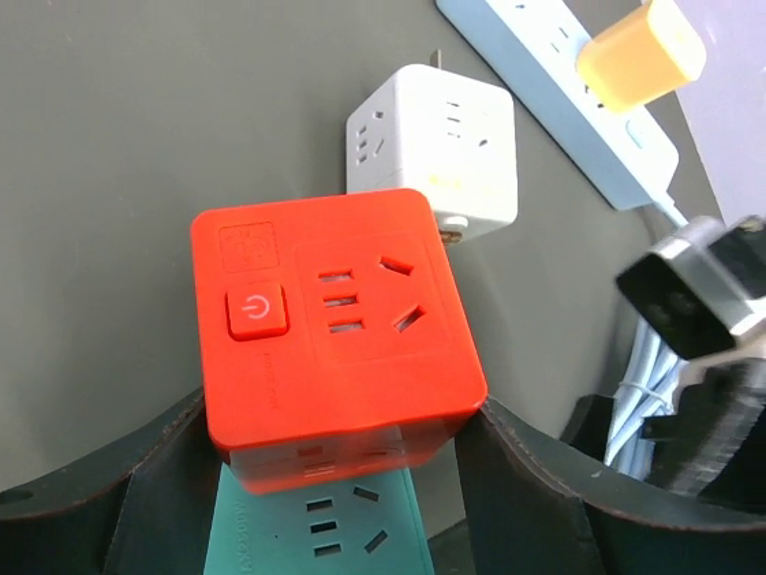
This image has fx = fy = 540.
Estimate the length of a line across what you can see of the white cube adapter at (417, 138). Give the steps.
Real span ≈ 7.7 cm
Edge pixels: (351, 114), (517, 176)
Apparent span = √((517 - 351)² + (176 - 114)²) = 177 px
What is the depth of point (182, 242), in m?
0.213
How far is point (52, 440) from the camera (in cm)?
18.7
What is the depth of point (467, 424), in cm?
12.8
